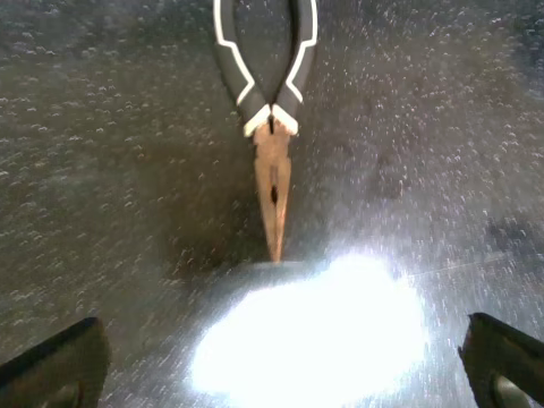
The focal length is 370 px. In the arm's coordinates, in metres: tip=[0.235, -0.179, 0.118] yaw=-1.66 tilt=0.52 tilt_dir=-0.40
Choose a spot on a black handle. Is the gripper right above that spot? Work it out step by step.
Black handle: pixel (243, 86)
Where the gripper would land: (255, 275)
Gap right in the picture: about -0.010 m
Gap up in the picture: about 0.099 m
Picture right, in the arm's axes = (cos(yaw), sin(yaw)) = (cos(-1.66), sin(-1.66)) = (-0.089, -0.996)
Picture up, in the arm's axes = (-sin(yaw), cos(yaw)) = (0.996, -0.089)
Move = gap right * picture right + gap up * picture up = -0.010 * (-0.089, -0.996) + 0.099 * (0.996, -0.089) = (0.099, 0.001) m
Goal = tip + move = (0.235, -0.179) + (0.099, 0.001) = (0.334, -0.178) m
Distance to move = sqrt(0.099^2 + 0.001^2) = 0.099 m
Lined up (within 0.02 m)? 0.099 >= 0.02, so no
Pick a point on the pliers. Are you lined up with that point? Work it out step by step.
Pliers: pixel (270, 122)
Where the gripper would land: (255, 275)
Gap right in the picture: about 0.006 m
Gap up in the picture: about 0.082 m
Picture right, in the arm's axes = (cos(yaw), sin(yaw)) = (cos(-1.66), sin(-1.66)) = (-0.089, -0.996)
Picture up, in the arm's axes = (-sin(yaw), cos(yaw)) = (0.996, -0.089)
Move = gap right * picture right + gap up * picture up = 0.006 * (-0.089, -0.996) + 0.082 * (0.996, -0.089) = (0.081, -0.013) m
Goal = tip + move = (0.235, -0.179) + (0.081, -0.013) = (0.316, -0.192) m
Distance to move = sqrt(0.081^2 + (-0.013)^2) = 0.082 m
Lined up (within 0.02 m)? 0.082 >= 0.02, so no
